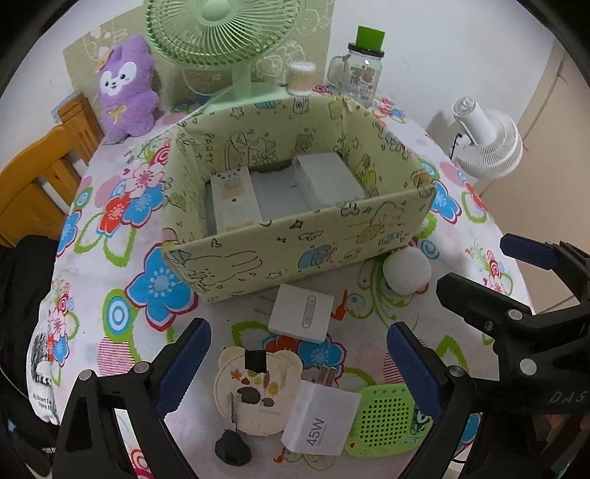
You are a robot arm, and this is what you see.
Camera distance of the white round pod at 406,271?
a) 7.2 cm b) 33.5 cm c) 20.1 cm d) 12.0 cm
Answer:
c
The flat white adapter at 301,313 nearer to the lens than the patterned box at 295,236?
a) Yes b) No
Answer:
b
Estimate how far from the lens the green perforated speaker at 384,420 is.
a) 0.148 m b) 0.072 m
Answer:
a
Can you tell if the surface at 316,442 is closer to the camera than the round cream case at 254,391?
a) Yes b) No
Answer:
a
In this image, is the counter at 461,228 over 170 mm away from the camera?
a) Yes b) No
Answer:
a
